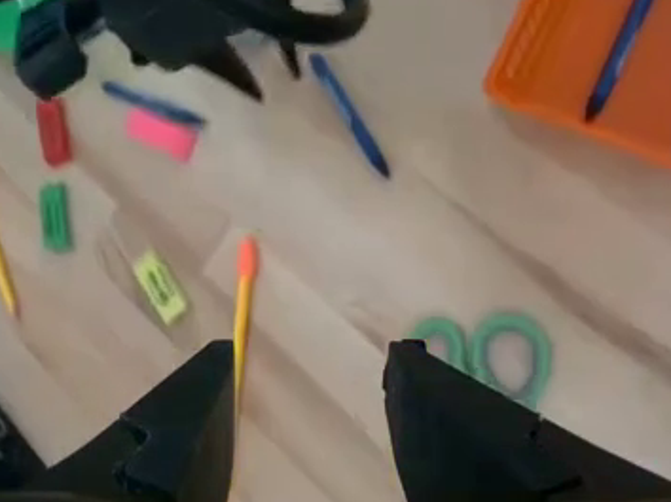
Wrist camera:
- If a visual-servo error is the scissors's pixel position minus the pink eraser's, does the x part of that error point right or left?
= right
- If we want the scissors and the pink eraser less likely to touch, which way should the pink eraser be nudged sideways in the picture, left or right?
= left
